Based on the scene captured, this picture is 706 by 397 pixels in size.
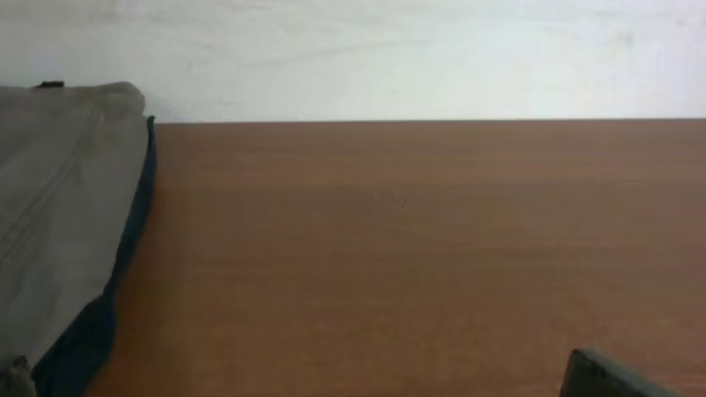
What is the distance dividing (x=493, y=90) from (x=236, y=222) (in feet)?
1.182

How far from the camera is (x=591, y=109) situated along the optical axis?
2.219ft

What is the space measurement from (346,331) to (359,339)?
0.034 ft

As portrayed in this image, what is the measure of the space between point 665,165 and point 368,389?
0.436 metres

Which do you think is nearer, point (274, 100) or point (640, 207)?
point (640, 207)

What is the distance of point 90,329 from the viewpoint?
0.299 metres

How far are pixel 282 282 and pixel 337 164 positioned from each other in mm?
187

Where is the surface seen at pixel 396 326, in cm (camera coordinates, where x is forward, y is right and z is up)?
(35.6, 2.7, -8.2)

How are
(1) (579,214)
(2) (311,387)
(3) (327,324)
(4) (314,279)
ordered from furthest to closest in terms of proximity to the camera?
(1) (579,214), (4) (314,279), (3) (327,324), (2) (311,387)

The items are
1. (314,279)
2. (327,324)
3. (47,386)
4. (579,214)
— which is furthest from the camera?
(579,214)

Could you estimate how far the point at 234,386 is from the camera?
0.303m

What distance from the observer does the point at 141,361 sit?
12.30 inches

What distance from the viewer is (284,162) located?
1.762 feet

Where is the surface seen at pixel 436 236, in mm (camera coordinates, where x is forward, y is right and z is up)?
(445, 66, -30)

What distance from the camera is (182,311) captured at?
350 mm

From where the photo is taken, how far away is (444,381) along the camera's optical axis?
32.0cm

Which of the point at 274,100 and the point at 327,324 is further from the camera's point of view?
the point at 274,100

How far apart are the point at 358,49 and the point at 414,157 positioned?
0.140 metres

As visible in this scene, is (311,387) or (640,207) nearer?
(311,387)

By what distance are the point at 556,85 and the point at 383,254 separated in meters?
0.363

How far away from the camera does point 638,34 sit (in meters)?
0.636

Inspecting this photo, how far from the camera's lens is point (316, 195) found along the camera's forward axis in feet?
1.597

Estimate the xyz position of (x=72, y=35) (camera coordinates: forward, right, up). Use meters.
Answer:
(0.551, -0.300, 0.174)
